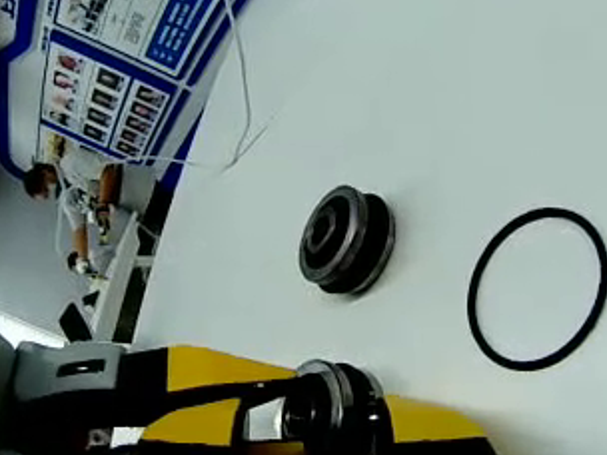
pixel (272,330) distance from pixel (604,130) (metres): 0.186
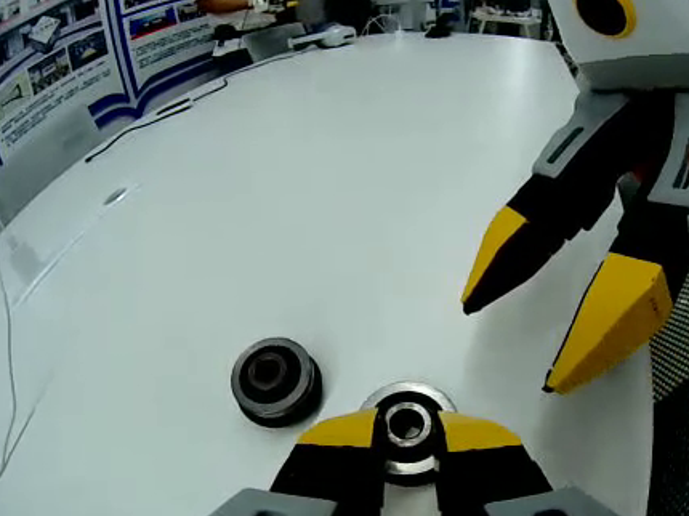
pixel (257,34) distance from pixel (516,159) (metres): 1.448
